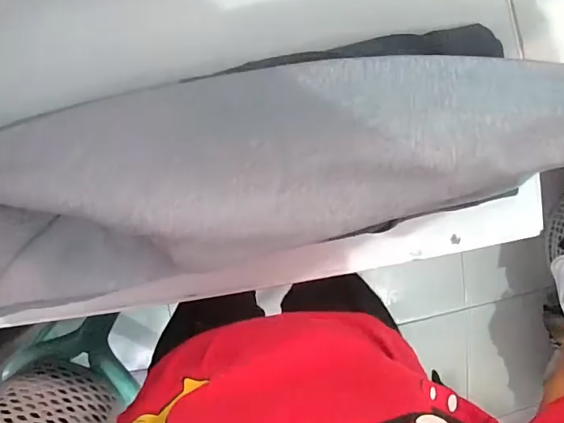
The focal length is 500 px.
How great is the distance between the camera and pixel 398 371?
0.354 metres

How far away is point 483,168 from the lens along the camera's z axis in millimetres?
469

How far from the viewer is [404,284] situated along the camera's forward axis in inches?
50.31

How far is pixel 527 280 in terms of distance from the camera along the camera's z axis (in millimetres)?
1272

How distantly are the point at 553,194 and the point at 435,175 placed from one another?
91.5 cm

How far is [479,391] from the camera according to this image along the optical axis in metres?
1.319

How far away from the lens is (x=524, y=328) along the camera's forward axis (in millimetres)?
1285

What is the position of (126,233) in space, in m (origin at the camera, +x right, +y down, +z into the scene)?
(-0.146, 0.020, 0.449)

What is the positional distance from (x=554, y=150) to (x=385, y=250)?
21.7 centimetres

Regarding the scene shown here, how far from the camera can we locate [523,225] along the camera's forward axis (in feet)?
1.822

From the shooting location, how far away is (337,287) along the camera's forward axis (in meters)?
0.761

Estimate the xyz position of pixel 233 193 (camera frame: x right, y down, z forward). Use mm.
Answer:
(-44, -17, 451)

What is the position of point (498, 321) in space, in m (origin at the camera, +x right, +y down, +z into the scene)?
(0.619, 0.302, 1.289)

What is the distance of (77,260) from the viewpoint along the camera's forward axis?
476 millimetres
